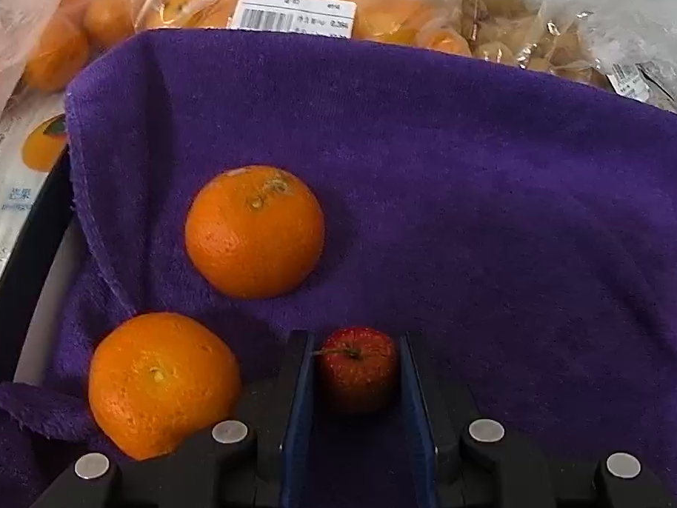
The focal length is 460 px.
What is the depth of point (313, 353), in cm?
11.1
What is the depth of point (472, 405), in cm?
8.7
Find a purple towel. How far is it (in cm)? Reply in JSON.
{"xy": [512, 189], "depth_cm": 17.6}
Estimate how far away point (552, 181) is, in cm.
18.2
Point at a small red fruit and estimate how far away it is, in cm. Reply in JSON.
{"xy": [358, 369], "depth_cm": 11.0}
